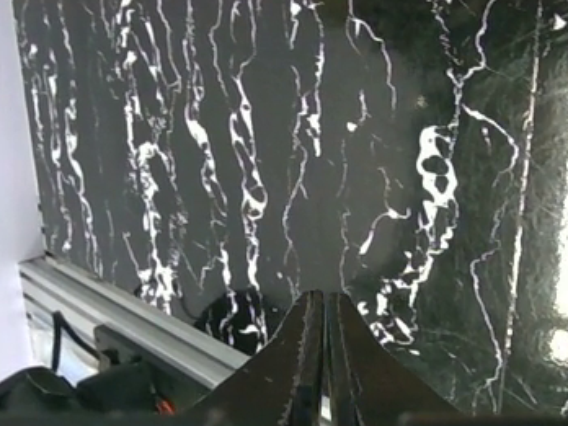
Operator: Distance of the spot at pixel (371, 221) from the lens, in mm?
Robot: about 388 mm
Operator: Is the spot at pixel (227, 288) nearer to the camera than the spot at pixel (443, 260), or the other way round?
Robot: the spot at pixel (443, 260)
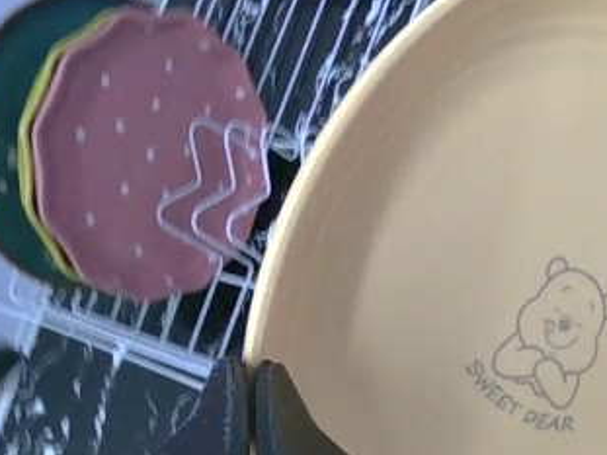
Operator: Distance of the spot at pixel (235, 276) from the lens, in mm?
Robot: about 578 mm
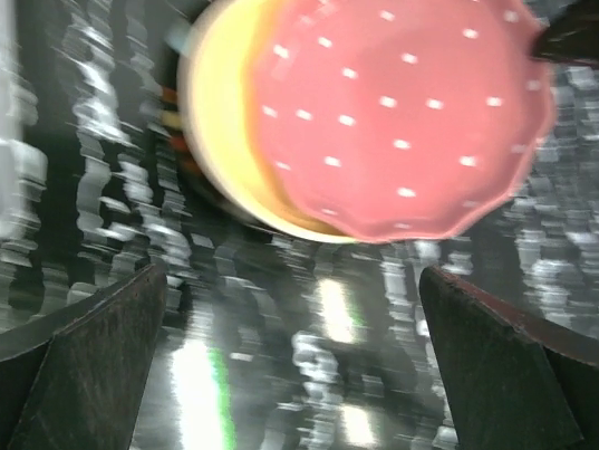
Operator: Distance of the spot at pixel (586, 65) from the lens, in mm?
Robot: about 235 mm
